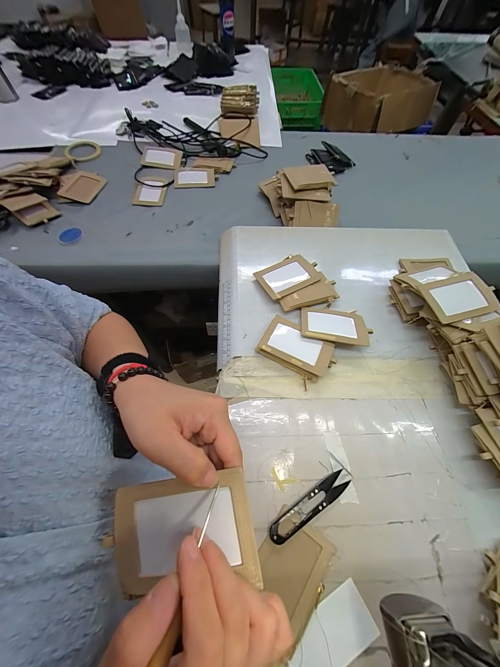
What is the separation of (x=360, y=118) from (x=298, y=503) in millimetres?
1818

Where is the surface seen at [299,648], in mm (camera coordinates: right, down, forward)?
(52, 331, 239)

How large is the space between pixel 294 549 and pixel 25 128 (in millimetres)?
1296

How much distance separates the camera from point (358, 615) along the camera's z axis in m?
0.252

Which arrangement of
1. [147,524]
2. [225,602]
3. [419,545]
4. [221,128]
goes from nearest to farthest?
[225,602]
[147,524]
[419,545]
[221,128]

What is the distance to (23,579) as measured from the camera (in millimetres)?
157

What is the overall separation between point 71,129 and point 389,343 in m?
1.103

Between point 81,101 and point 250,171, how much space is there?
2.170ft

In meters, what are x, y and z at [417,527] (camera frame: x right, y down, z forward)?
(0.211, 0.244, 0.287)

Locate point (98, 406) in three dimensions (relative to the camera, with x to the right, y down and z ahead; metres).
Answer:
(-0.156, 0.075, 0.239)

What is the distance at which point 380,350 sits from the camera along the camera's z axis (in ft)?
1.309

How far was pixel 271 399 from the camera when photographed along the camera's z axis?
358 millimetres

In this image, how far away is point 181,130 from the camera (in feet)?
2.419

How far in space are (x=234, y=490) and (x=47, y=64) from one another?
126.5cm

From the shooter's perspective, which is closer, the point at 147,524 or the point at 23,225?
the point at 147,524

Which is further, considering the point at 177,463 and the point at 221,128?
the point at 221,128

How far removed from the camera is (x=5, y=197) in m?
0.508

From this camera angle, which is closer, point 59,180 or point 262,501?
point 262,501

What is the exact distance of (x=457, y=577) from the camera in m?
0.267

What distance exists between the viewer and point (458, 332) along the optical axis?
1.146 feet

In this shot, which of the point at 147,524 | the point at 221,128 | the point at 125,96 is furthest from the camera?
the point at 125,96

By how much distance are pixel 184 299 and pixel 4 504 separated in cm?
64.3

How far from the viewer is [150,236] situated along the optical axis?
541 mm
